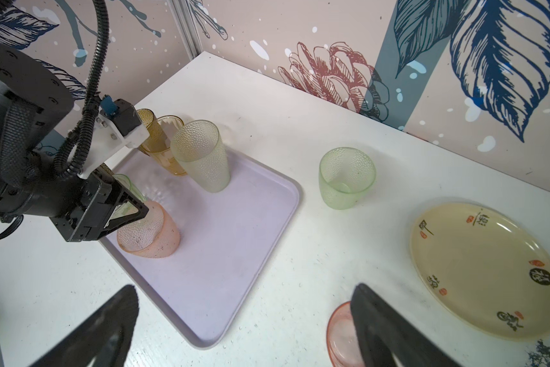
lateral delta fingertips to the lilac tray at (232, 224)
Left 1.9 centimetres
Which way is the cream plate at (485, 268) from the fingertips, left or right, and how far?
A: right 31.3 centimetres
B: left 31.3 centimetres
A: right 31.3 centimetres
how far forward must the claw go to be level with the lilac tray at (232, 224)
A: 23.4 centimetres
B: 13.6 centimetres
C: 40.3 centimetres
D: 69.5 centimetres
A: 23.4 centimetres
